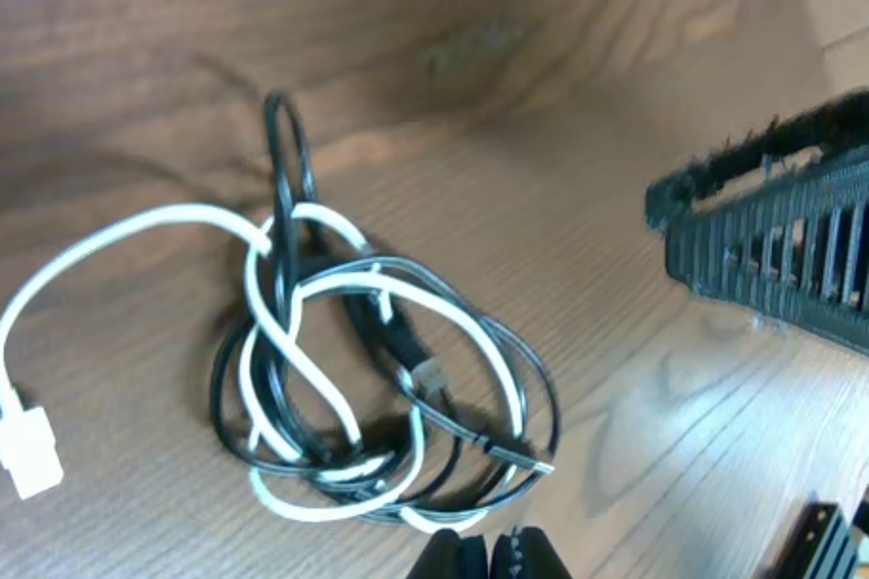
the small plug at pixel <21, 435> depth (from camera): 193 millimeters
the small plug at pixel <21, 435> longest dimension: 26 millimeters
